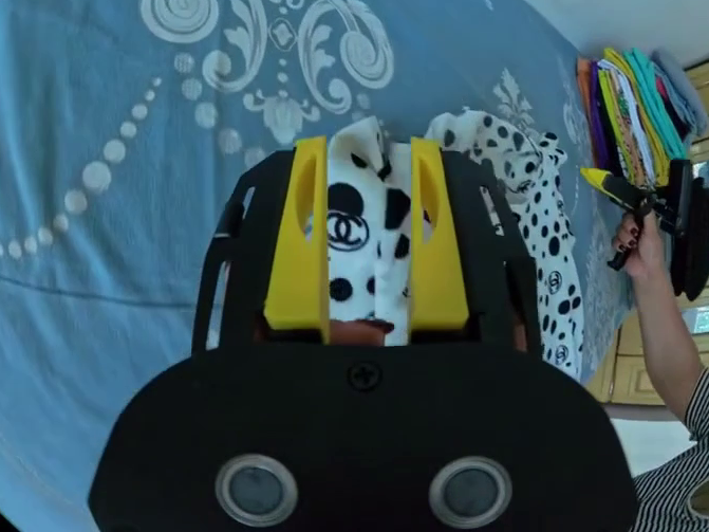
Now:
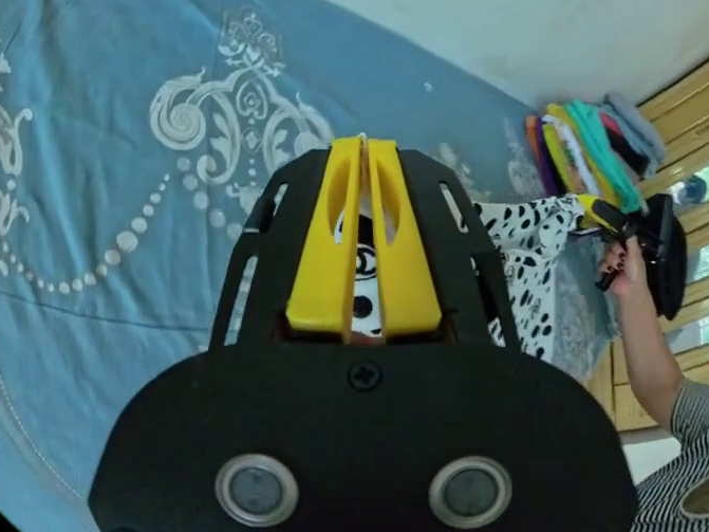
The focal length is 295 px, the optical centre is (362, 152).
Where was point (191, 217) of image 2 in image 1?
[192, 139]
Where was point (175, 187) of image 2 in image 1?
[170, 96]
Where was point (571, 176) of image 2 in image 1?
[623, 130]
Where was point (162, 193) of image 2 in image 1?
[149, 103]
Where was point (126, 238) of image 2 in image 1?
[95, 172]
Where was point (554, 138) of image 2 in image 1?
[609, 86]
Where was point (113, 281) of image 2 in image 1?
[77, 239]
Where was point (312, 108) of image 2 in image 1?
[363, 3]
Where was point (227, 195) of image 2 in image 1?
[246, 107]
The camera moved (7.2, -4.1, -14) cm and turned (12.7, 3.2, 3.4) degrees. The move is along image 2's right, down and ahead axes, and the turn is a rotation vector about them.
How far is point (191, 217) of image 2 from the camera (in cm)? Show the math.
In image 1: (192, 139)
Lens distortion: too large to triangulate
Estimated depth: about 39.7 cm
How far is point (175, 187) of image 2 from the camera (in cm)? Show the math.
In image 1: (170, 96)
Lens distortion: too large to triangulate
Estimated depth: about 40.0 cm
